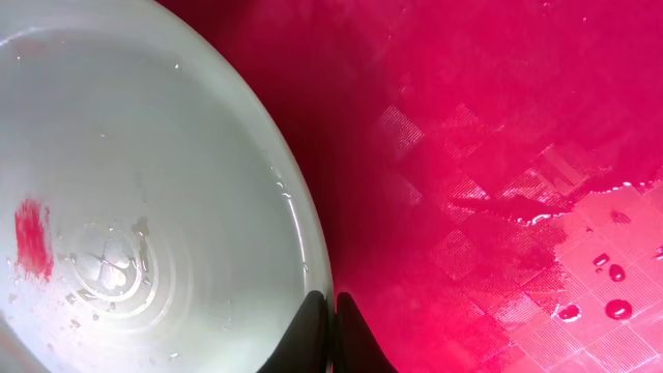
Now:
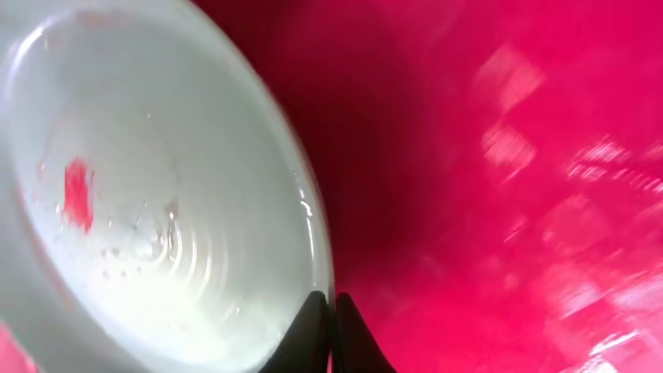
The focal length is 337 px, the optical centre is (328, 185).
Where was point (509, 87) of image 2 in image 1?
[396, 143]
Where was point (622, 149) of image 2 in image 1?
[484, 193]
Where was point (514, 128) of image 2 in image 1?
[403, 177]
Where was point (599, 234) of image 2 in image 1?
[475, 263]
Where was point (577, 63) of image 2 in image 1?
[445, 125]
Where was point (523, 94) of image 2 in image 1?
[407, 149]
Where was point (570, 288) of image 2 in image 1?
[458, 310]
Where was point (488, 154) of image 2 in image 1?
[384, 198]
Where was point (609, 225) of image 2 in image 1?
[481, 255]
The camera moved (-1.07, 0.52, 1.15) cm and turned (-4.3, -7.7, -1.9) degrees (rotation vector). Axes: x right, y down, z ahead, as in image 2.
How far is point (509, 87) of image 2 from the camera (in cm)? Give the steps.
In image 1: (396, 143)
Lens distortion: small
Corrected for the turn = (396, 143) rotated by (4.3, 7.7, 1.9) degrees = (448, 118)
Parallax in x = 448 − 509 = -61 px
Pixels from centre = 448 − 328 = 120 px
Depth = (focal length × move right − pixels from centre × move ahead) / parallax = (337 × (-1.07) − 120 × 1.15) / (-61) = (-360.59 − 138) / (-61) = -498.59 / (-61) = 8.2 cm
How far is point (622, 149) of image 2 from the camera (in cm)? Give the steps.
In image 1: (484, 193)
Lens distortion: small
Corrected for the turn = (484, 193) rotated by (4.3, 7.7, 1.9) degrees = (543, 174)
Parallax in x = 543 − 622 = -79 px
Pixels from centre = 543 − 328 = 215 px
Depth = (focal length × move right − pixels from centre × move ahead) / parallax = (337 × (-1.07) − 215 × 1.15) / (-79) = (-360.59 − 247.25) / (-79) = -607.84 / (-79) = 7.7 cm
